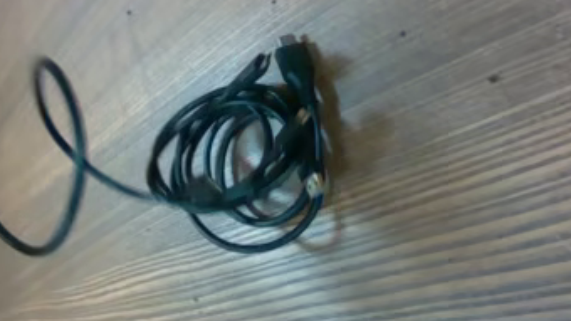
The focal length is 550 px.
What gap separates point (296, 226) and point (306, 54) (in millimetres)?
111

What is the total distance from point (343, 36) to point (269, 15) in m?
0.07

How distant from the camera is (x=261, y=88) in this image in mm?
367

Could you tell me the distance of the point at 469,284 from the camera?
291mm

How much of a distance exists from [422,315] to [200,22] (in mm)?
274

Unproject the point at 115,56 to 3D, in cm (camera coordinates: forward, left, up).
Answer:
(51.9, 16.6, 10.1)

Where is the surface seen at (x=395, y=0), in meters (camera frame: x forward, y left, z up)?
(0.323, -0.061, 0.090)

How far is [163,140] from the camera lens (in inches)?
17.42

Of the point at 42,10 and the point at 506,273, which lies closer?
the point at 506,273

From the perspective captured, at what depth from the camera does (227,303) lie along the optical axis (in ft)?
1.35

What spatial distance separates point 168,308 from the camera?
46.0 cm

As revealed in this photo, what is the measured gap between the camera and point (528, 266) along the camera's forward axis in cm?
27.3

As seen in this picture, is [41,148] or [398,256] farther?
[41,148]

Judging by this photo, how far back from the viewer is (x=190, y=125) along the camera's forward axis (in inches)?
15.73

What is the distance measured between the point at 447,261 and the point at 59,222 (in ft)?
1.49

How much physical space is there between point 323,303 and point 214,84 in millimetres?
186

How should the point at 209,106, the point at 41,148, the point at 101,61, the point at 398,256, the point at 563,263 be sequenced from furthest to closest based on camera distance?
the point at 41,148
the point at 101,61
the point at 209,106
the point at 398,256
the point at 563,263

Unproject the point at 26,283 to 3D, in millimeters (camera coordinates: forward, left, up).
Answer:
(656, 331, -156)

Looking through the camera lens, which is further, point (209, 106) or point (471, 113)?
point (209, 106)

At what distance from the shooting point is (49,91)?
61.4 cm

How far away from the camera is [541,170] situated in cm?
27.0

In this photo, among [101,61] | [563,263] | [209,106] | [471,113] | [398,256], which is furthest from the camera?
[101,61]

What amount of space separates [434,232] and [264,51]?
173 millimetres
